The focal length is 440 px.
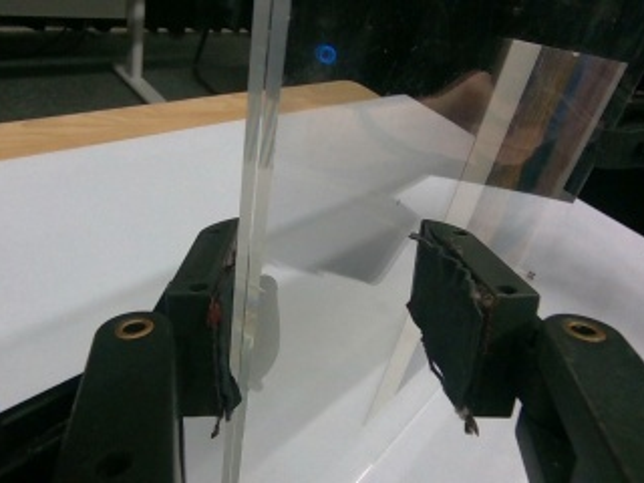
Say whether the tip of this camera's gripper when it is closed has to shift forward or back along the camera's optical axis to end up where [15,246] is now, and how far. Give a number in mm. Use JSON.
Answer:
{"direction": "forward", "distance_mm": 130}

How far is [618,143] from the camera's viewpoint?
0.263 m

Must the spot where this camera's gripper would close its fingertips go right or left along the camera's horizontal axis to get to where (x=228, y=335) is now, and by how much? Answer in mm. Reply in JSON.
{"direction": "left", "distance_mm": 20}

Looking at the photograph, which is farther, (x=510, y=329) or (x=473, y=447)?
(x=473, y=447)

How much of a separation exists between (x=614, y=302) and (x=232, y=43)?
247.5 cm

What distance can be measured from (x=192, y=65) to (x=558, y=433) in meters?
2.245

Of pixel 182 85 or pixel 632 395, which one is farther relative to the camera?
pixel 182 85

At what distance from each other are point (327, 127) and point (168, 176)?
28.0cm

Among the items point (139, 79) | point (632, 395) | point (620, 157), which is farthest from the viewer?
point (139, 79)

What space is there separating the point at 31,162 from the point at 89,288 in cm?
13.2

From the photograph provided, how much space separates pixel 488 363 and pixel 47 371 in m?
0.203

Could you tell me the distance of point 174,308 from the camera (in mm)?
73

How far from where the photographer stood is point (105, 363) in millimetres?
60

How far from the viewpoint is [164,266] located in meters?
0.268

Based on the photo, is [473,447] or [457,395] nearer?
[457,395]

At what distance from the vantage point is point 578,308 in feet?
1.224

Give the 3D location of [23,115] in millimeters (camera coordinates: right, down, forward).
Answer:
(-999, -421, 1386)

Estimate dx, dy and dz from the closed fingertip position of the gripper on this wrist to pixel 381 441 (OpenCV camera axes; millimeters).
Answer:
(28, 95, 112)

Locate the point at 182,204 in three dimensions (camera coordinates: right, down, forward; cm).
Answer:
(-10.4, -2.8, 31.9)

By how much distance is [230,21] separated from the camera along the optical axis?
7.510 ft

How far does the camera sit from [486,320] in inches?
3.06

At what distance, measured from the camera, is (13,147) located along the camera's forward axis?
0.333m

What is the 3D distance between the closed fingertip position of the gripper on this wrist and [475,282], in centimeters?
4.1

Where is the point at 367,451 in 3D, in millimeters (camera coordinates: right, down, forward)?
(22, 105, 220)

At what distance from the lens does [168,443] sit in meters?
0.048

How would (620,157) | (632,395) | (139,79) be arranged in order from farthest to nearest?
(139,79) > (620,157) > (632,395)
